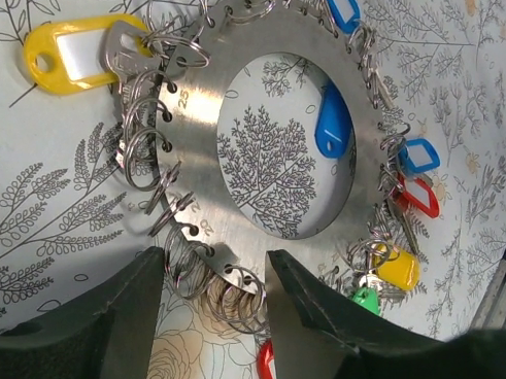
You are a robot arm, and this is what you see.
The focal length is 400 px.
Operator: In a mirrored copy of this image, which would be further right, the blue key at (333, 128) or the yellow key at (62, 53)?
Robot: the yellow key
Operator: Under the rule 'ignore the yellow key at (62, 53) unless it is the farther of it and the blue key at (333, 128) from the lens', is the yellow key at (62, 53) ignored?
Robot: yes
Operator: Which way should I push the yellow key at (62, 53) to get it closer to the blue key at (333, 128): right or left, from the camera's view?
Robot: right
